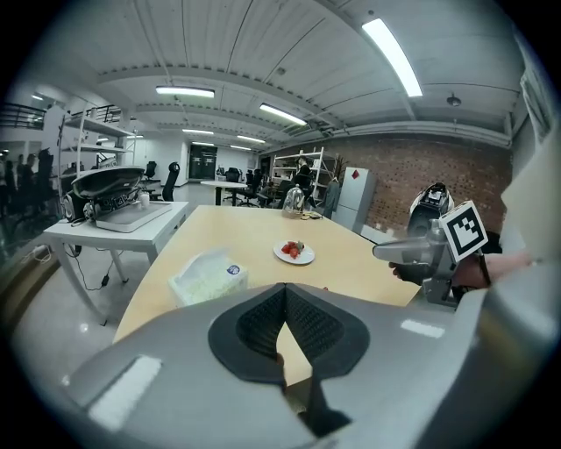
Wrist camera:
### how about the plate near [305, 257], is it farther than 1.1m from the camera
True or false?
false

### Is it the case that the point at [169, 262] lies farther from the camera than the point at [330, 153]? True or false?
false

### Estimate the distance that separates the point at [201, 122] and the plate near [305, 257]. Give it in metres.
5.78

